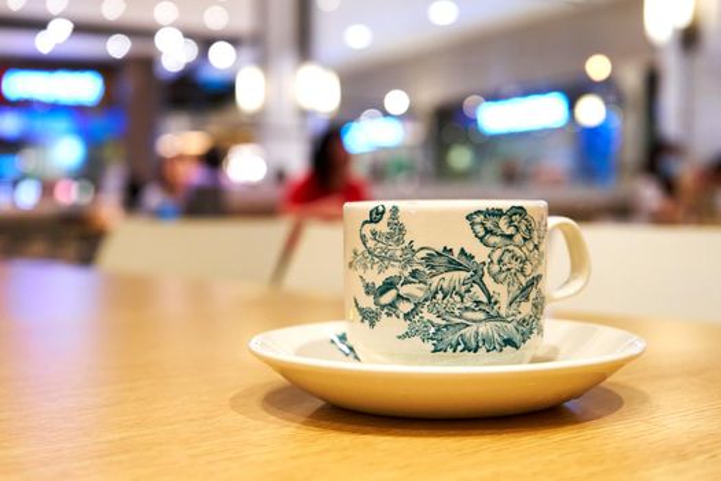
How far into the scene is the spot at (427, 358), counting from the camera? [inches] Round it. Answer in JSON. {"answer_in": 21}
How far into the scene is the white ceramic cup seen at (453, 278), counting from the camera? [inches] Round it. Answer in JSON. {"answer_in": 21}
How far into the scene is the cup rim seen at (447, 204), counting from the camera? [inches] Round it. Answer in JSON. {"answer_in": 21}
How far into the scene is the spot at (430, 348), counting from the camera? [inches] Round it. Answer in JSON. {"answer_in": 21}
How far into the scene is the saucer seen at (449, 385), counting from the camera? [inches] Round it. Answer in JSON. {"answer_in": 19}
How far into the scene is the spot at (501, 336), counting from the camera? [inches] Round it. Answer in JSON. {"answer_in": 21}
